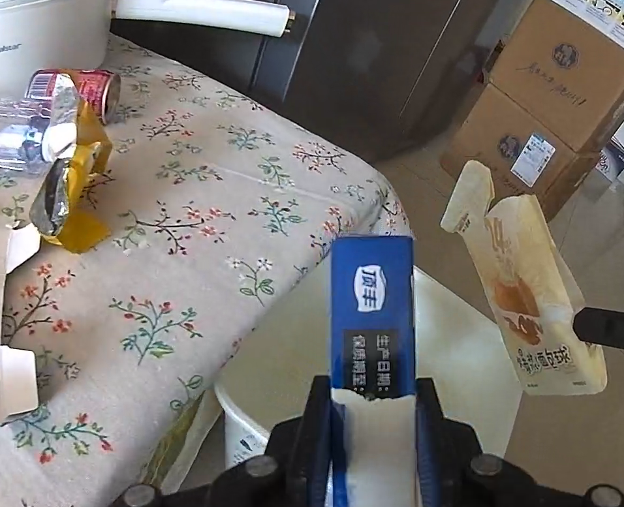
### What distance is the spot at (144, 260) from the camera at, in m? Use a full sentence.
The distance between the lens and the spot at (144, 260) is 0.239m.

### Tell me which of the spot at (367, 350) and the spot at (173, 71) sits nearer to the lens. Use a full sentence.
Of the two, the spot at (367, 350) and the spot at (173, 71), the one nearest the camera is the spot at (367, 350).

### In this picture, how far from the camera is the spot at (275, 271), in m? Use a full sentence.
In this image, the depth of the spot at (275, 271) is roughly 0.261m.

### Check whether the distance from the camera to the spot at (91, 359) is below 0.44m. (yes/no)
yes

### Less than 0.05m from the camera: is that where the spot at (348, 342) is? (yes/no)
no

